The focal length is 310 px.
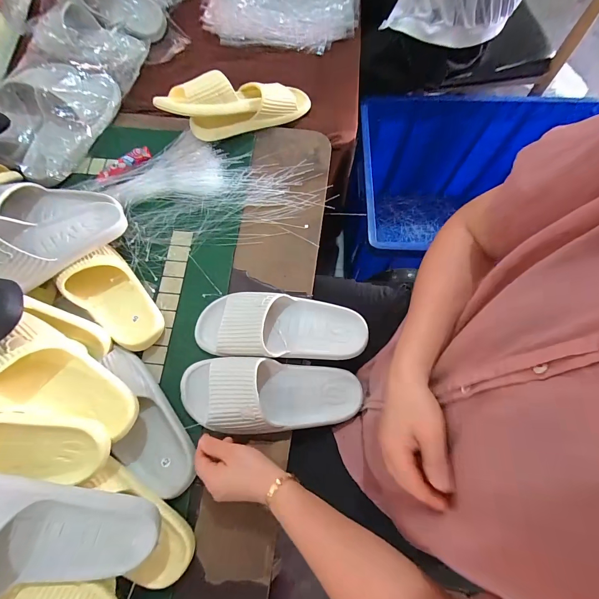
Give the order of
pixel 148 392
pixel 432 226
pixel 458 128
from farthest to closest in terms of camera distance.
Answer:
pixel 432 226 > pixel 458 128 > pixel 148 392

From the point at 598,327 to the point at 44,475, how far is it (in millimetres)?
546

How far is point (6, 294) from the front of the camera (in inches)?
14.06

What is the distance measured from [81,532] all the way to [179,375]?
8.51 inches

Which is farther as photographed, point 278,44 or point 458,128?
point 458,128

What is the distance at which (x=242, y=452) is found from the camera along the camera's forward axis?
1.318 feet

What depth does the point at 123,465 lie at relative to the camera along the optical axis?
16.97 inches

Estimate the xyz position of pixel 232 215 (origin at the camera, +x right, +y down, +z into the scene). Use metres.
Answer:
(-0.126, -0.158, 0.586)

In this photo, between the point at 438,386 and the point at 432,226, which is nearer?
the point at 438,386

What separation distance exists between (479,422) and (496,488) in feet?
0.164

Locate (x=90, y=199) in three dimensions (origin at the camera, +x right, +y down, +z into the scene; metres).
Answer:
(-0.376, -0.180, 0.559)

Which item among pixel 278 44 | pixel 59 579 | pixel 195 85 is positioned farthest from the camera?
pixel 278 44

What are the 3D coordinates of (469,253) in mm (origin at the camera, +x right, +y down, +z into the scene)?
(205, -55, 374)

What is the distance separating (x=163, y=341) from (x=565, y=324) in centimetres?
52.3

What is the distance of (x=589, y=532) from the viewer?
180 mm

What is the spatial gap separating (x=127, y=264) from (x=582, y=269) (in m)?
0.600

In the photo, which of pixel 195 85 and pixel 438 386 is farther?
pixel 195 85

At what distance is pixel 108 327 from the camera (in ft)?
1.636

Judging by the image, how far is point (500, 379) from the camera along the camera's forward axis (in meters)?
0.260

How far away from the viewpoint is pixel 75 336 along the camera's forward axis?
1.539ft

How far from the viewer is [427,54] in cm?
77.5

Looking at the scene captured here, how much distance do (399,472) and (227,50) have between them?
927mm

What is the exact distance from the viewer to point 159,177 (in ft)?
1.971
